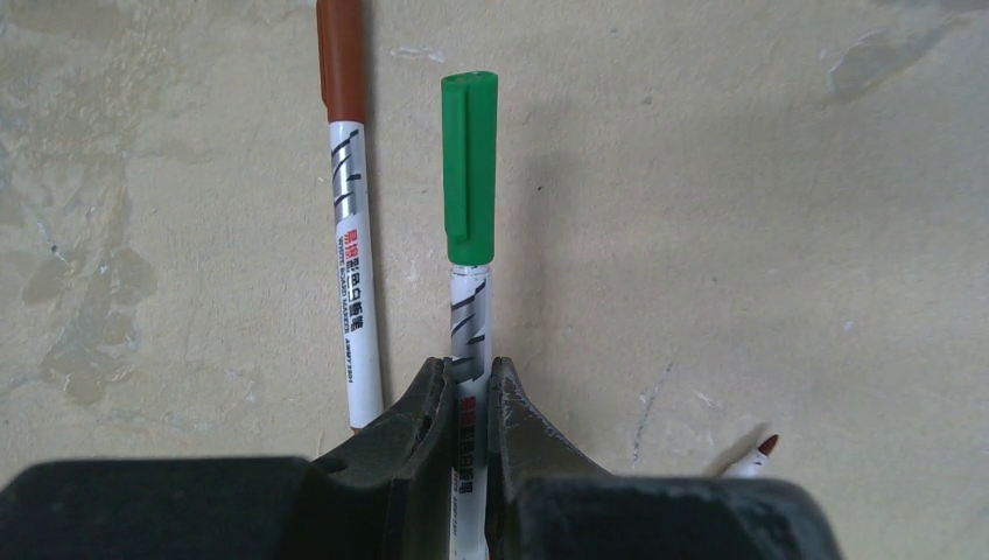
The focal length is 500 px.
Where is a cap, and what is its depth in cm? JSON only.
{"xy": [468, 88], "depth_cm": 10.2}
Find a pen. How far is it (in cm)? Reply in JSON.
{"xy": [362, 362], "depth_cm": 15.4}
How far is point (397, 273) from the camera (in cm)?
15.9
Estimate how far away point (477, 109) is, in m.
0.104
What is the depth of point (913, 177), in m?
0.144
